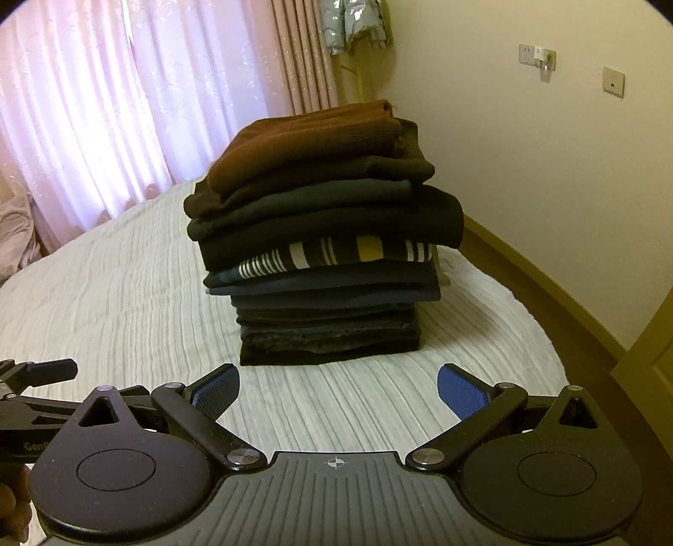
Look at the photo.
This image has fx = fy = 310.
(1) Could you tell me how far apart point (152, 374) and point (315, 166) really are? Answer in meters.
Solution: 0.519
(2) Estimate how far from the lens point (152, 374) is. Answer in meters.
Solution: 0.541
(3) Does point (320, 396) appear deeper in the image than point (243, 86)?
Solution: No
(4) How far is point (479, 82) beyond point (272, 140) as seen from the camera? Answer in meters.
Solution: 0.737
